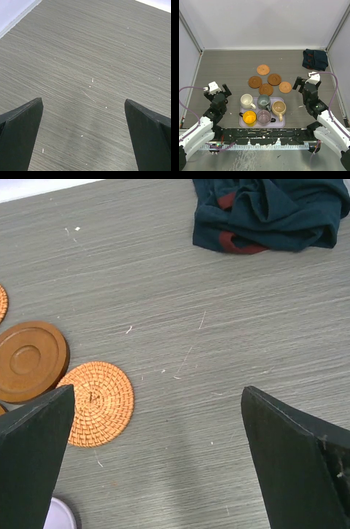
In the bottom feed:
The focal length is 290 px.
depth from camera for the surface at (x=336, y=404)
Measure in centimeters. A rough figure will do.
About 31 centimeters

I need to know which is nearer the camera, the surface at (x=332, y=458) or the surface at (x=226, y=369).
The surface at (x=332, y=458)

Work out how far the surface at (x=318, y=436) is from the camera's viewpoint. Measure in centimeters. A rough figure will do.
About 8 centimeters

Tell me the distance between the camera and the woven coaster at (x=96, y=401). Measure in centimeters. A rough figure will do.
About 32 centimeters

